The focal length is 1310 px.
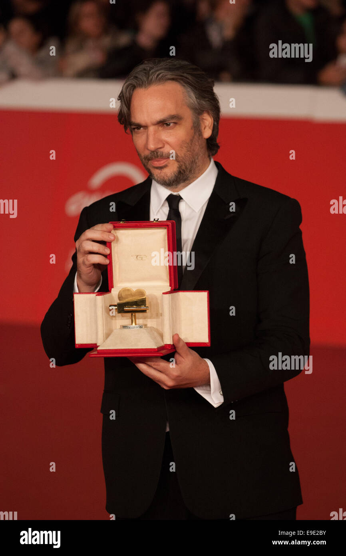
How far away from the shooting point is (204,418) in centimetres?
382

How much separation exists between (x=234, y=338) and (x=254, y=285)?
0.17m

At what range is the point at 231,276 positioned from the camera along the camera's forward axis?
12.7 ft

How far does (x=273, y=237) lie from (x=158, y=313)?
46cm

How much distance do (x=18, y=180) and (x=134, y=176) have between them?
0.64 metres

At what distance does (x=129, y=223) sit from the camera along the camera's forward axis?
143 inches

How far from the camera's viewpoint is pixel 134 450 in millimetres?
3822

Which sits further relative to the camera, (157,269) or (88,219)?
(88,219)

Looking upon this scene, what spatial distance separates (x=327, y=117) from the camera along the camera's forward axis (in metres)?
6.77

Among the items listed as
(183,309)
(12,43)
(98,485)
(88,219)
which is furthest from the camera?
(12,43)

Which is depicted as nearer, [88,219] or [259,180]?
[88,219]

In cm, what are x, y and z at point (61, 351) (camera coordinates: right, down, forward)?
(-34, 23, 404)

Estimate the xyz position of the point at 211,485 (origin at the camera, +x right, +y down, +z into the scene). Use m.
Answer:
(0.11, 0.59, 3.76)

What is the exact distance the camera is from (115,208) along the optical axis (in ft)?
13.9

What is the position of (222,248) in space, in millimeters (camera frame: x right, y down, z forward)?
(146, -87, 3879)

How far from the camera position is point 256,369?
3662mm

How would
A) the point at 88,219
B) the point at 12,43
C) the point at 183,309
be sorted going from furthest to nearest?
the point at 12,43 → the point at 88,219 → the point at 183,309

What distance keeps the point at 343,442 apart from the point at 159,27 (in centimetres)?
279

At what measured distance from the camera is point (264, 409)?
153 inches

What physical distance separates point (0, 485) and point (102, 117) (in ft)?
6.75

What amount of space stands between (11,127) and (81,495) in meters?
2.03

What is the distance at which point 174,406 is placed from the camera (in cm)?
380
